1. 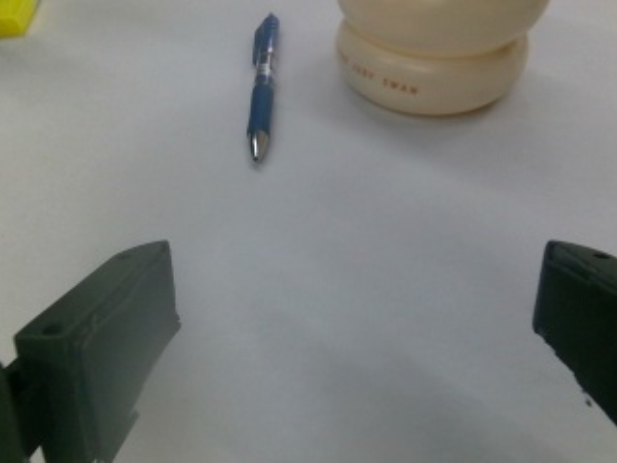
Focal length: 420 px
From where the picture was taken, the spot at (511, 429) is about 0.12m away.
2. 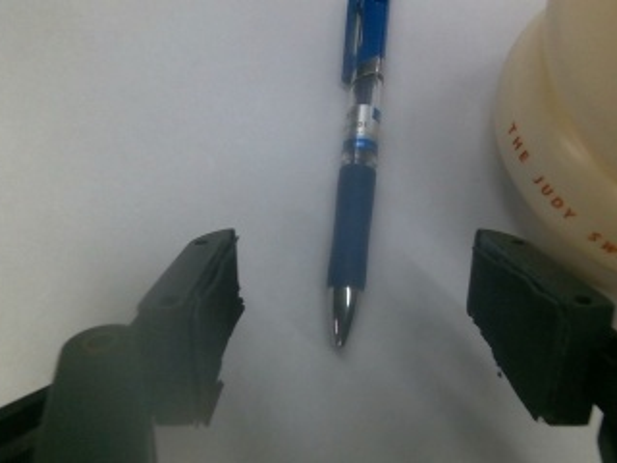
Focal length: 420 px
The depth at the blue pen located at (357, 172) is 0.13m.
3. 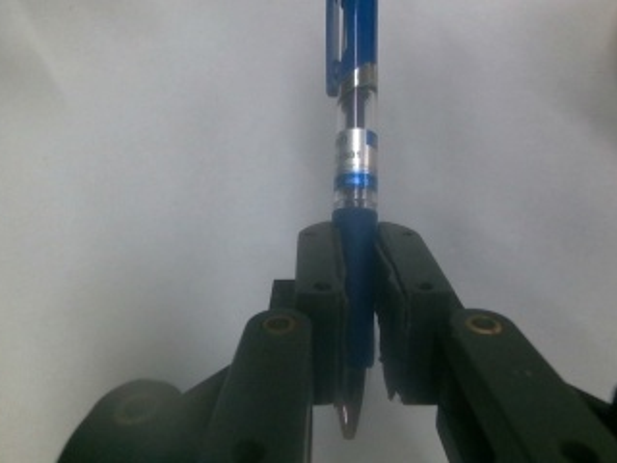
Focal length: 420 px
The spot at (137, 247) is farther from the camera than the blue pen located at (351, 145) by 0.07m.
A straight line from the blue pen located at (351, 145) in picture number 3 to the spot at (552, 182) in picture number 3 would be 0.09m long.
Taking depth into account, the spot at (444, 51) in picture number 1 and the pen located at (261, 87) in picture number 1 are 0.10m apart.
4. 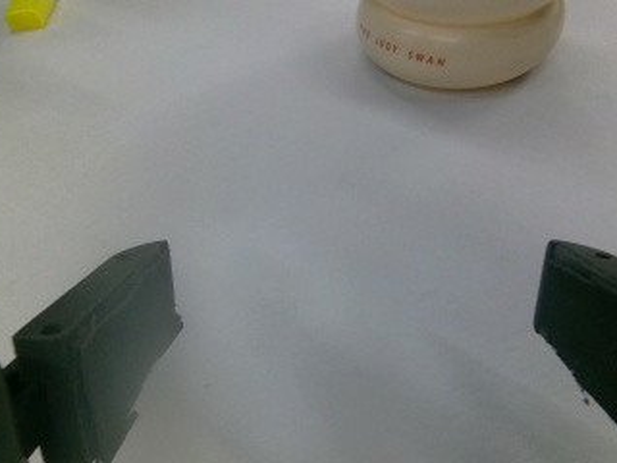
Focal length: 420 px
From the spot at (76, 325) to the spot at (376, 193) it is 0.13m.
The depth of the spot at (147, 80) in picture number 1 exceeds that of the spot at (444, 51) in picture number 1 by 0.07m.
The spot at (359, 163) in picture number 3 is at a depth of 0.09m.
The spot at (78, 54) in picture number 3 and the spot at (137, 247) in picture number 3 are 0.11m apart.
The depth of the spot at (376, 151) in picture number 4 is 0.19m.
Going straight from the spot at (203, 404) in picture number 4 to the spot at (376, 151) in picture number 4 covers 0.12m.
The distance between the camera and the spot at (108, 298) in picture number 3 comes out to 0.16m.
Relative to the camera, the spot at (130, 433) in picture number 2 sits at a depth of 0.05m.
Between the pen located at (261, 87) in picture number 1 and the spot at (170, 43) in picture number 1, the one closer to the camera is the pen located at (261, 87) in picture number 1.
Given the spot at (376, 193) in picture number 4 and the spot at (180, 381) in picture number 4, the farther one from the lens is the spot at (376, 193) in picture number 4.
